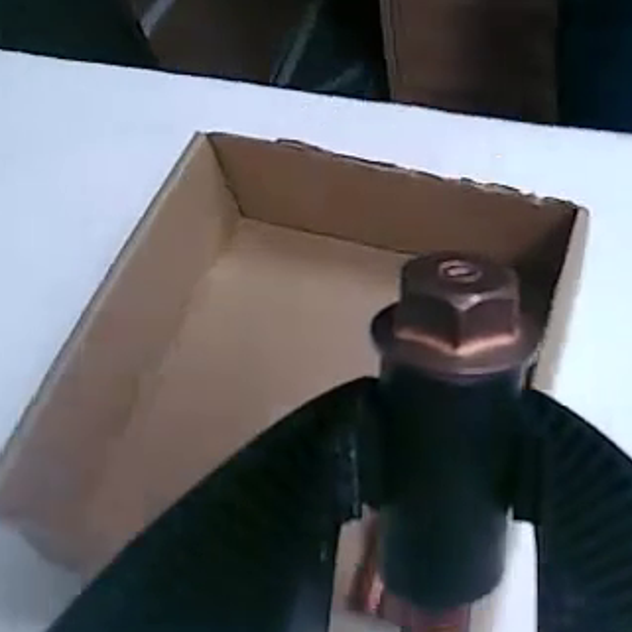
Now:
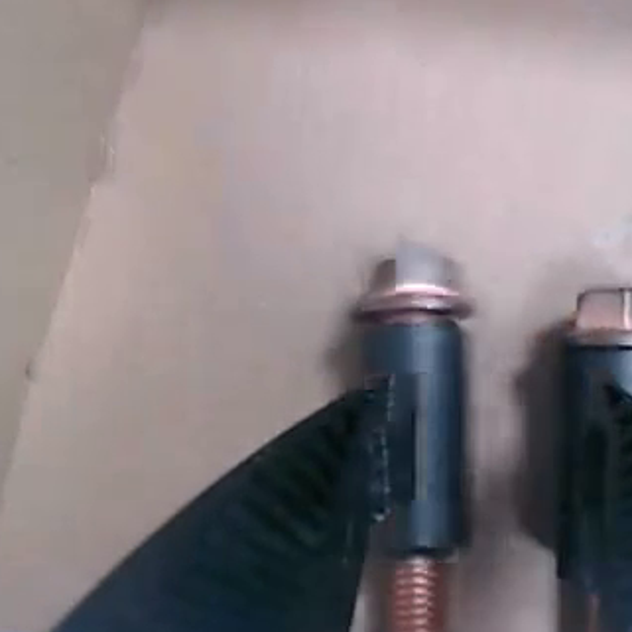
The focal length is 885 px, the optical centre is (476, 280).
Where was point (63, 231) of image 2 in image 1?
[165, 345]
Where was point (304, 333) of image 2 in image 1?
[282, 406]
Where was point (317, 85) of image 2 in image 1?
[308, 294]
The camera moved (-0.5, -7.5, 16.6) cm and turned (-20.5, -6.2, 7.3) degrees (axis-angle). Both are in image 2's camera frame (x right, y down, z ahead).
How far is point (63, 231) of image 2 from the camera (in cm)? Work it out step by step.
In image 1: (165, 345)
Lens distortion: small
Without the rotation = (165, 345) rotated by (20.5, 6.2, -7.3) degrees = (252, 59)
Shift in x = 252 − 63 = 189 px
Pixels from centre = 252 − 476 = -224 px
Depth = (focal length × move right − pixels from centre × move ahead) / shift = (885 × (-0.5) − (-224) × 16.6) / 189 = (-442.5 − (-3718.4)) / 189 = 3275.9 / 189 = 17.3 cm
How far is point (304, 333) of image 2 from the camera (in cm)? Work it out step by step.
In image 1: (282, 406)
Lens distortion: small
Without the rotation = (282, 406) rotated by (20.5, 6.2, -7.3) degrees = (377, 104)
Shift in y = 104 − 333 = -229 px
Pixels from centre = 104 − 280 = -176 px
Depth = (focal length × move down − pixels from centre × move ahead) / shift = (885 × (-7.5) − (-176) × 16.6) / (-229) = (-6637.5 − (-2921.6)) / (-229) = -3715.9 / (-229) = 16.2 cm
